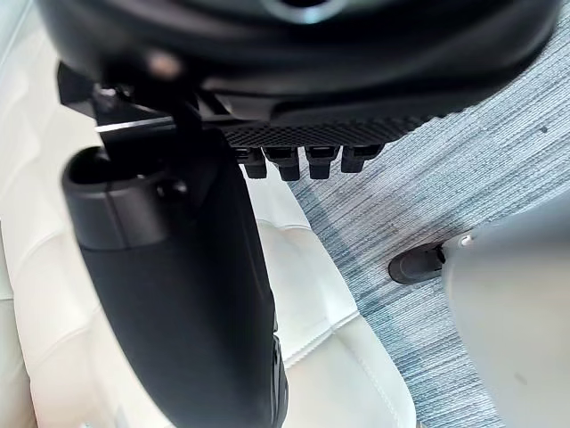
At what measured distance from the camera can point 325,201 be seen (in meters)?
0.674

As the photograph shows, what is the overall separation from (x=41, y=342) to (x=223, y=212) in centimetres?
56.2

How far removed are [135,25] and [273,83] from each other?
0.069 ft

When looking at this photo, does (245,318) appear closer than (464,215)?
Yes

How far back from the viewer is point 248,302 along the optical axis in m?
0.061

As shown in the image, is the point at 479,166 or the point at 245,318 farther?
the point at 479,166

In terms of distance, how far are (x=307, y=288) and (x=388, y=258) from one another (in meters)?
0.302

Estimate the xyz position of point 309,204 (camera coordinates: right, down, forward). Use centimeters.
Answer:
(4.7, -3.3, 69.3)

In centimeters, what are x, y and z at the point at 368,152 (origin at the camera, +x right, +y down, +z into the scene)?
(3.0, -2.5, 10.4)

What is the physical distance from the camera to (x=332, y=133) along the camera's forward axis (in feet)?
0.239

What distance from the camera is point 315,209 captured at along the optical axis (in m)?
0.685

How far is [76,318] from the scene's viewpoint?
1.229 ft

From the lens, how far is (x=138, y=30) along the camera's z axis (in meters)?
0.038

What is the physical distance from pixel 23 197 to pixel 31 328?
0.826 ft

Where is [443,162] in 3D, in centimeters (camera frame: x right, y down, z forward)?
(32.3, -11.7, 57.3)

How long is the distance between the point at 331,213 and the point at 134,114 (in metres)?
0.632

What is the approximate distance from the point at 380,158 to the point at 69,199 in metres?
0.643

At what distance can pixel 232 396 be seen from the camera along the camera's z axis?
0.209 ft

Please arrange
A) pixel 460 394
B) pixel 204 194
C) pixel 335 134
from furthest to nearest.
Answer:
pixel 460 394 → pixel 335 134 → pixel 204 194

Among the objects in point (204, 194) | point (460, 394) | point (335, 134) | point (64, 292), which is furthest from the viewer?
point (460, 394)

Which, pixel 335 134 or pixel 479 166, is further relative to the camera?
pixel 479 166

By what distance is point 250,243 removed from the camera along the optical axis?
0.210ft

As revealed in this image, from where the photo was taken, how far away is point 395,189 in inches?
23.78
